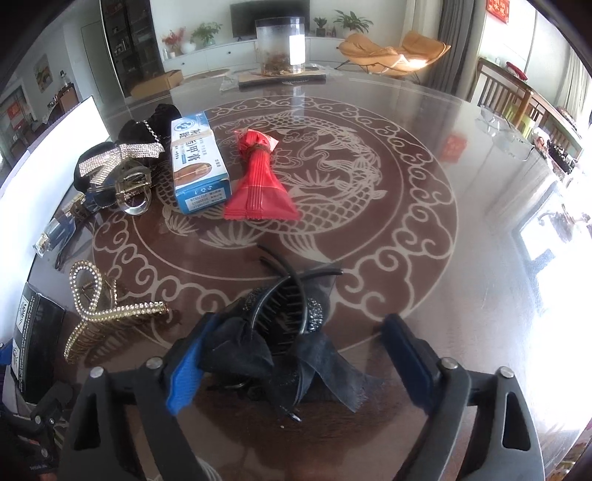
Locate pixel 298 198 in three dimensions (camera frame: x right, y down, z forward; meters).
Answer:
(-0.001, -0.042, 0.168)

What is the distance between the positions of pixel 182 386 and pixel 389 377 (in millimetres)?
102

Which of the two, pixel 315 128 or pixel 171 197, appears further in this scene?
pixel 315 128

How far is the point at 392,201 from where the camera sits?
168mm

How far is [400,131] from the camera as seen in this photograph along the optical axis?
0.230 meters

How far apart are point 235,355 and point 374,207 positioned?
138mm

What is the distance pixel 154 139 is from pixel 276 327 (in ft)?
0.702

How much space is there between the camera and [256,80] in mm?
308

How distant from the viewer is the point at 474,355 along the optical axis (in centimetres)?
10.5

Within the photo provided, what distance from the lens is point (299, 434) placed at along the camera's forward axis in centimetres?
9.0

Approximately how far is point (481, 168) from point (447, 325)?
226 mm

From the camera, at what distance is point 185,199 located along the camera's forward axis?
0.478ft

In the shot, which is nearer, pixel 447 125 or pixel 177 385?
pixel 177 385

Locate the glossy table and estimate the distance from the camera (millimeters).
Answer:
(480, 222), 160 millimeters

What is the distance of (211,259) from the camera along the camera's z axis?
142 millimetres

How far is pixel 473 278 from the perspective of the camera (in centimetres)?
13.3

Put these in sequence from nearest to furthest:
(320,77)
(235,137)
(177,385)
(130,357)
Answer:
(177,385), (130,357), (235,137), (320,77)

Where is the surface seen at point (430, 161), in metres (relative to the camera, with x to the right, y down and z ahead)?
(0.140, -0.099, 0.201)
